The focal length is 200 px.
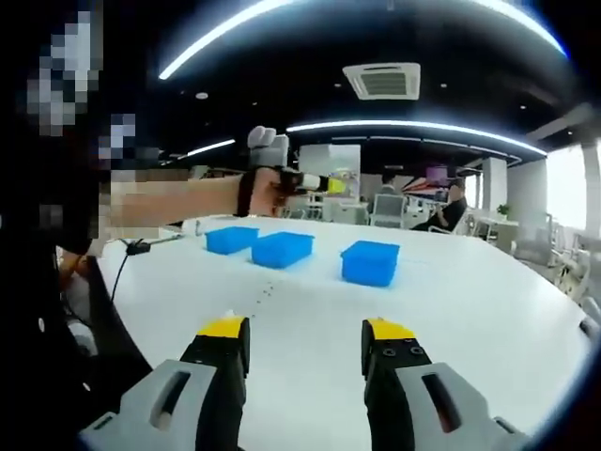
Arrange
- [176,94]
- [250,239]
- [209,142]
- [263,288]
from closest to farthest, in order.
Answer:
[263,288] < [250,239] < [176,94] < [209,142]

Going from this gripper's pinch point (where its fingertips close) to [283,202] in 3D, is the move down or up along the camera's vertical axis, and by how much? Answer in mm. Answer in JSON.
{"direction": "up", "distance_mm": 101}

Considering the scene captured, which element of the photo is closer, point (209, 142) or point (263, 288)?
point (263, 288)

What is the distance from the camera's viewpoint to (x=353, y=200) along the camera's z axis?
4.186 meters

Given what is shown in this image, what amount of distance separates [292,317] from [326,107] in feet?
11.981

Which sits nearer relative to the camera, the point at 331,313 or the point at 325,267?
the point at 331,313

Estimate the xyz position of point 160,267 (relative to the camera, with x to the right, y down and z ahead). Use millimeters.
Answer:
(-383, 106, 405)

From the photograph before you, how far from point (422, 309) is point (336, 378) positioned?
8.02 inches

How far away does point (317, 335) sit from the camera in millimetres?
234

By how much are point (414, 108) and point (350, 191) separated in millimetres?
2243

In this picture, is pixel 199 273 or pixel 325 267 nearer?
pixel 199 273

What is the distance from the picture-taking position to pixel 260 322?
0.257 m

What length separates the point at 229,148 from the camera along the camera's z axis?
435.4 centimetres

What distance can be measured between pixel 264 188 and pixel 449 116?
3877 mm

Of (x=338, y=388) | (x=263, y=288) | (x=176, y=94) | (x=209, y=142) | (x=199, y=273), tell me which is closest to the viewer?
(x=338, y=388)

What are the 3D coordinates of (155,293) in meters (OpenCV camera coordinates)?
(-0.292, 0.129, 0.283)

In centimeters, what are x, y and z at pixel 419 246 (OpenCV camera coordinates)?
(44.7, 7.8, 68.9)

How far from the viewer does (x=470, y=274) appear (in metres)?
0.385

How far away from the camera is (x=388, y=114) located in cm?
299.0

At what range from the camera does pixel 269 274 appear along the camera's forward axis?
0.435 meters

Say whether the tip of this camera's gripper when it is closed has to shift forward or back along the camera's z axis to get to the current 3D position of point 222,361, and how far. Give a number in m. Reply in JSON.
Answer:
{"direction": "back", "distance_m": 0.066}

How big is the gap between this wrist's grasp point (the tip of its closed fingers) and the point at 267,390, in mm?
117

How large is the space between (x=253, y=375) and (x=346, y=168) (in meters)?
4.462

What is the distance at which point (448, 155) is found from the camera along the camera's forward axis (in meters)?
3.968

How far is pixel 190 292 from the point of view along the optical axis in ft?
1.035

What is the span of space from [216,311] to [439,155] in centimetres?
561.5

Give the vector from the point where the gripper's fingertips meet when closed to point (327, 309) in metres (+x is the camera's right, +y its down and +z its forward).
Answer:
(0.022, 0.079, 0.172)
